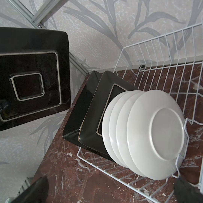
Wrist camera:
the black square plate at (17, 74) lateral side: left
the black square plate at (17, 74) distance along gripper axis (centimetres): 20.7
